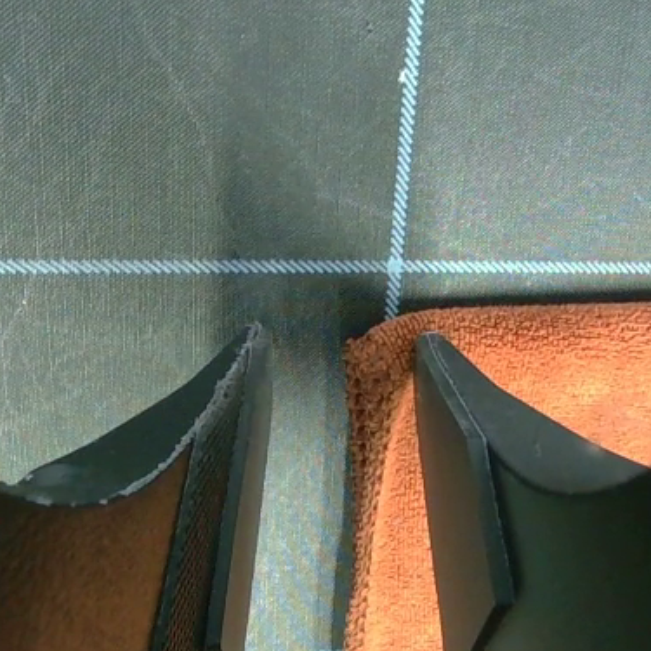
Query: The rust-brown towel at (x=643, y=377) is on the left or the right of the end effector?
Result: That's right.
